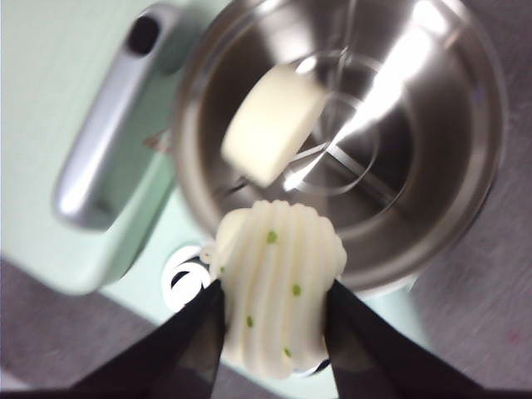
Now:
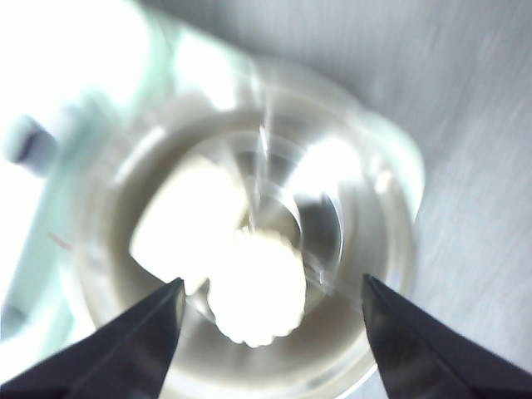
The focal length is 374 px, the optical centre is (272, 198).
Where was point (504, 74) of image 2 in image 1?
out of view
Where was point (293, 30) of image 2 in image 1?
out of view
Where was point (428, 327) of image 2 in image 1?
on the gripper
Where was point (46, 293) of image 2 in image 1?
[145, 186]
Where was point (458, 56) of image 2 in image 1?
out of view
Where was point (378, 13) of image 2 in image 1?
out of view
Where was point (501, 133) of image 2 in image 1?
out of view
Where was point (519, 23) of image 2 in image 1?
out of view
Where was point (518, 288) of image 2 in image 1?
out of view
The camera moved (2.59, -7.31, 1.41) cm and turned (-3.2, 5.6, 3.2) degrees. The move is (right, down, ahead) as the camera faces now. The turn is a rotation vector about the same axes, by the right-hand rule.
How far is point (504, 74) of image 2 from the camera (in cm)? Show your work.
Same point in image 1: out of view, so can't triangulate
Depth ≈ 28.6 cm
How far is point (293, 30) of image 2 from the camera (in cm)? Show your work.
Same point in image 1: out of view, so can't triangulate
Depth ≈ 28.6 cm
